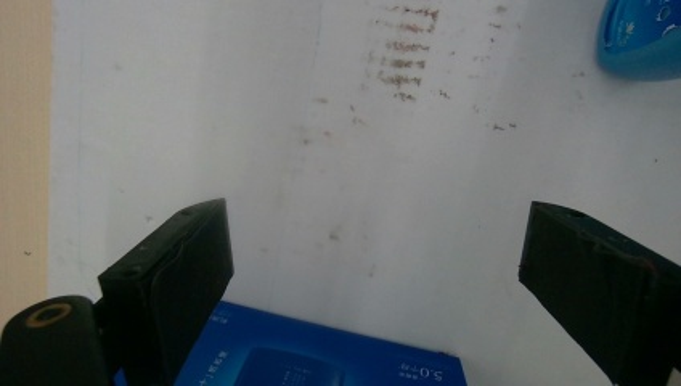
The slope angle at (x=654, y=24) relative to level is 88 degrees.
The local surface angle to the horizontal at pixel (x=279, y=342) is 88 degrees.
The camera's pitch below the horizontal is 76 degrees.
